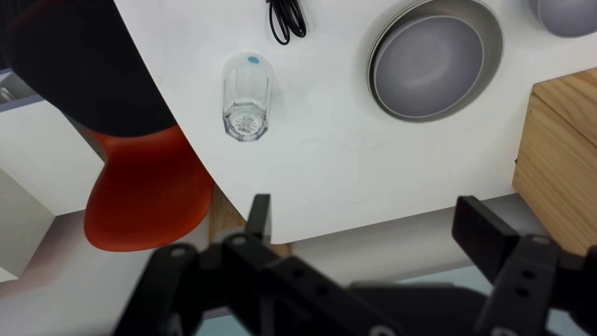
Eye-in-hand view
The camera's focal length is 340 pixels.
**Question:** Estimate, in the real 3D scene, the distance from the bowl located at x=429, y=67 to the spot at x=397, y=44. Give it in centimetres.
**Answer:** About 8.0 centimetres, straight-line.

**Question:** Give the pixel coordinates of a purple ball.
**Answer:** I don't see the purple ball anywhere in the frame.

